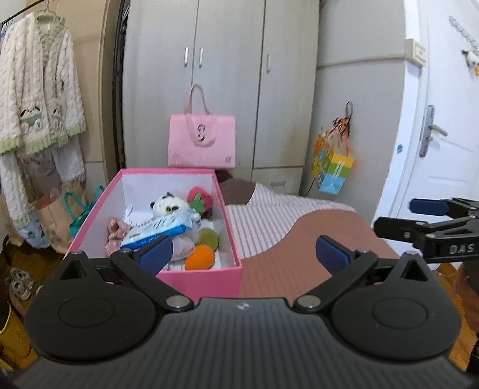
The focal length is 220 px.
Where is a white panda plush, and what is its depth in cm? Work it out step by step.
Position in the image: (167, 204)
Endpoints: (151, 209), (181, 198)
Size in pixels = sqrt((181 - 151)**2 + (209 - 198)**2) = 32 px
True size ~ 6.0 cm
Depth = focal length * true size / size in pixels = 220 * 6.0 / 32 = 41.2 cm
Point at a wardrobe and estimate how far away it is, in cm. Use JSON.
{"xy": [251, 53], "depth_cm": 100.6}
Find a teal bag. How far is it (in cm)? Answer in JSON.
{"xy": [74, 227], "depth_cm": 80.2}
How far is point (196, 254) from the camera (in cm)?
33.0
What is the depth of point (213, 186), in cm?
44.7
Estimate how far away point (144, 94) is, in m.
0.95
